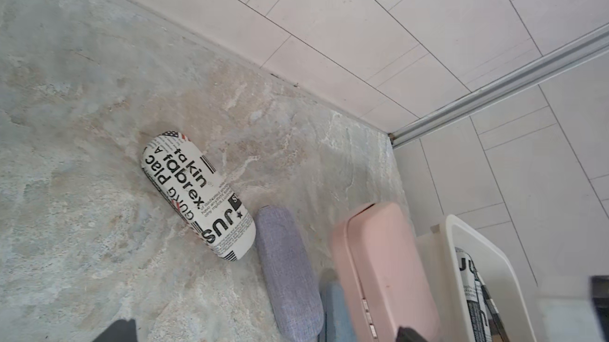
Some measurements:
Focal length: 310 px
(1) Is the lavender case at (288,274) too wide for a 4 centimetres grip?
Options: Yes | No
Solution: Yes
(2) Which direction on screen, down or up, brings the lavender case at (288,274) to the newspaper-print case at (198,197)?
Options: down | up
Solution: up
